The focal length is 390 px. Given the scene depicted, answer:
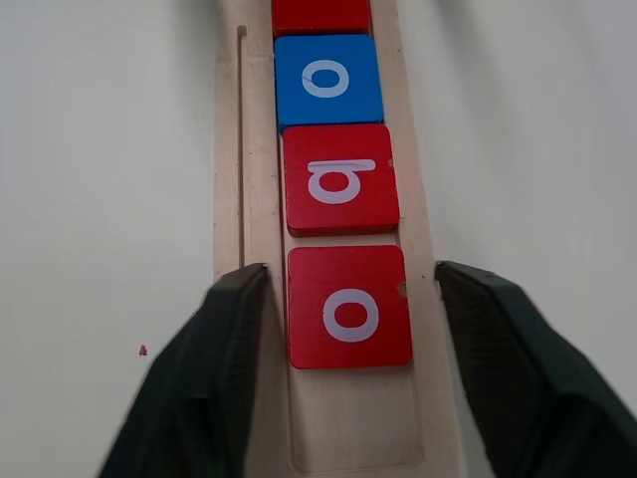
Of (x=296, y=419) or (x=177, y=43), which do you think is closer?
(x=296, y=419)

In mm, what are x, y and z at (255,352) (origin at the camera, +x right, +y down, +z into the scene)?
(-13, 26, 91)

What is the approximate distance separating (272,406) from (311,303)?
27 mm

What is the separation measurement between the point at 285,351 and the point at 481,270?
0.054 m

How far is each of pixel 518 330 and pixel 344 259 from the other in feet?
0.129

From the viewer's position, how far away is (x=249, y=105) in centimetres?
10.6

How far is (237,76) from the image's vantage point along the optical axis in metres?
0.108

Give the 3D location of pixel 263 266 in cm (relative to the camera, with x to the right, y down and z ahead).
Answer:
(-1.3, 0.7, 10.2)

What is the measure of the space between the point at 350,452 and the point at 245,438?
0.099 ft

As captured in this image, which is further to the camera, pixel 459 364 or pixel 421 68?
pixel 421 68

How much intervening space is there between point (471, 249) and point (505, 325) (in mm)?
42

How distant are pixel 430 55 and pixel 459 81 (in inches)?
0.49

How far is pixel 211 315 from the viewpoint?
77 millimetres

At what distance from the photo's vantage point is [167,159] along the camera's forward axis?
0.361 feet

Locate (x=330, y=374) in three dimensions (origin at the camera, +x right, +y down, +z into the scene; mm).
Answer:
(4, 34, 97)

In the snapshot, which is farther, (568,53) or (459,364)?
(568,53)

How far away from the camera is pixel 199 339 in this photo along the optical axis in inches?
2.69

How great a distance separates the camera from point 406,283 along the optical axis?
9.2 cm

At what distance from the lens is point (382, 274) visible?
9.1 cm

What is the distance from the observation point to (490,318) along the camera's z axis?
76mm

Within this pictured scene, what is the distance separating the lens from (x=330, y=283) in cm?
9.0
